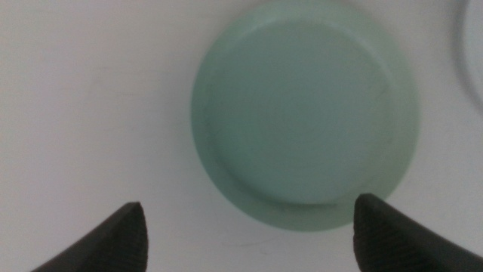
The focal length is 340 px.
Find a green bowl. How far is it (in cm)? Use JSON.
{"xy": [303, 113], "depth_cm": 27.8}
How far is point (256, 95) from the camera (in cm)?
27.2
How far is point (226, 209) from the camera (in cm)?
27.3
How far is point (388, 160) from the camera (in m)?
0.289
